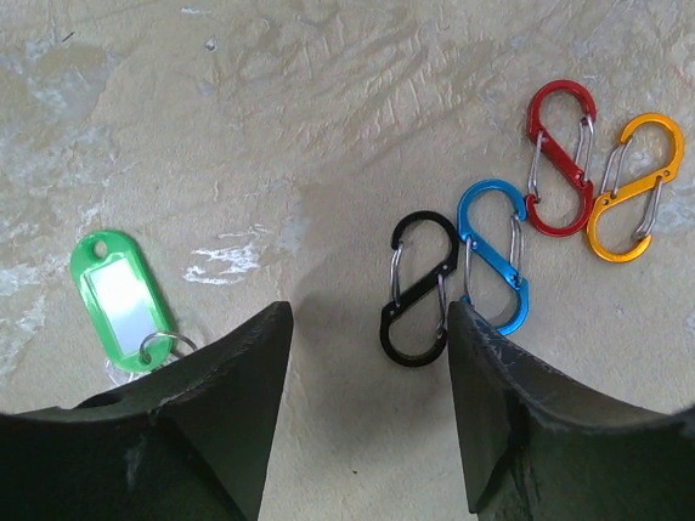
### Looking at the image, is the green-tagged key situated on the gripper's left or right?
left

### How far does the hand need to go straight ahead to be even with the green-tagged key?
0.013 meters

